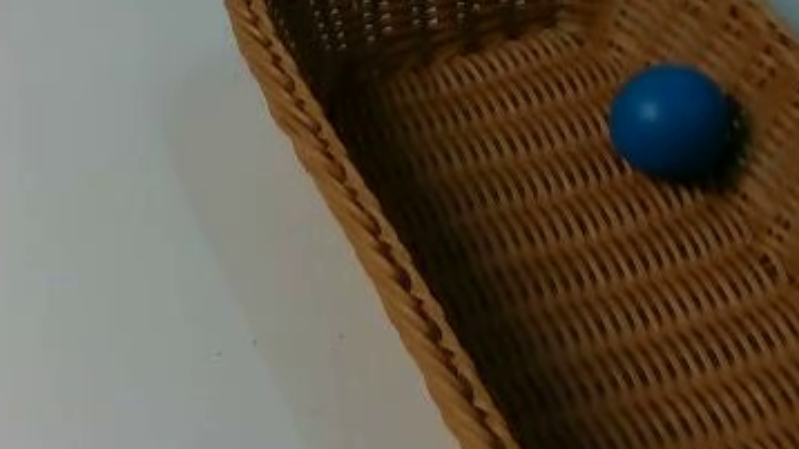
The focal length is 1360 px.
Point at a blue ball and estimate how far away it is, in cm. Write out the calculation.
Pixel: (670, 117)
Endpoints: (610, 122), (733, 122)
Size in the image = 733 − 610 = 123 px
True size ≈ 4.5 cm
Distance = focal length × true size ÷ size in the image = 1360 × 4.5 ÷ 123 = 49.8 cm
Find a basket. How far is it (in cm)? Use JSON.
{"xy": [666, 367], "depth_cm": 48.7}
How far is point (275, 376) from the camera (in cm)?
49.4
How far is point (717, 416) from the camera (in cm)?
47.3
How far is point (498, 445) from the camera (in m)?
0.403
